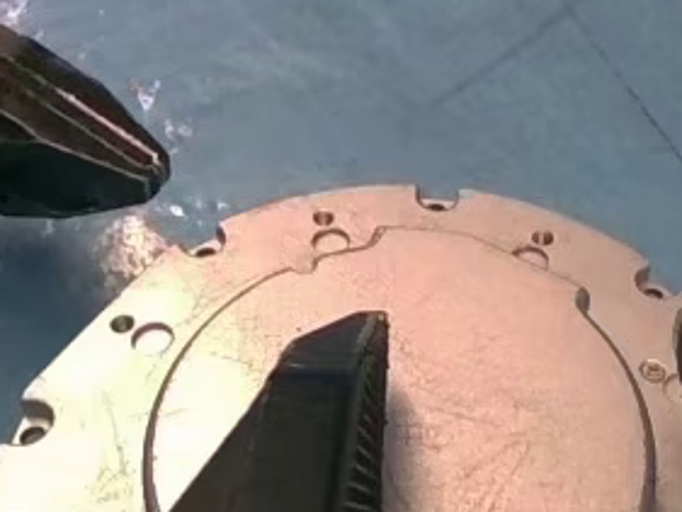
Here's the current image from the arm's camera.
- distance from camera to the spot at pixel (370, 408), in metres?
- 0.088 m
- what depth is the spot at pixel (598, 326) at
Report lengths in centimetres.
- 11.5 cm
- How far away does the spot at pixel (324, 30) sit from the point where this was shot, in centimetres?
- 25.2 cm
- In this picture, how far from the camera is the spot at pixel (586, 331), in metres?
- 0.107 m
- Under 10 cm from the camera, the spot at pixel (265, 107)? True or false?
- false
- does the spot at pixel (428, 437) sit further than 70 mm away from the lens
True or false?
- true
